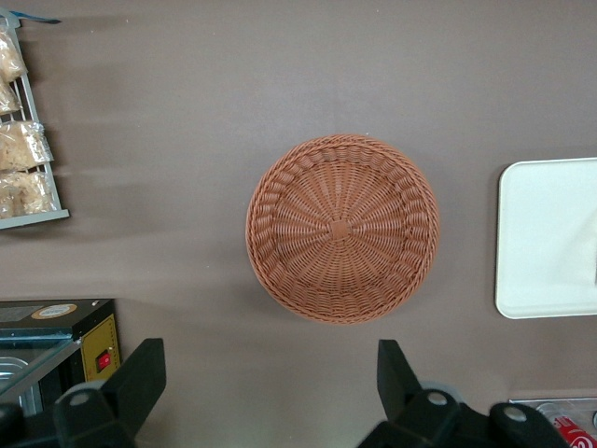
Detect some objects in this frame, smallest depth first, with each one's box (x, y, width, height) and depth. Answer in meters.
black yellow toaster oven: [0, 299, 121, 117], 0.499 m
clear plastic food package: [0, 120, 52, 51], 0.552 m
clear plastic food package: [0, 179, 19, 40], 0.555 m
gray metal rack: [0, 7, 69, 223], 0.563 m
clear plastic food package: [0, 172, 58, 45], 0.566 m
round wicker basket: [246, 134, 192, 190], 0.592 m
white rectangular tray: [495, 158, 102, 161], 0.605 m

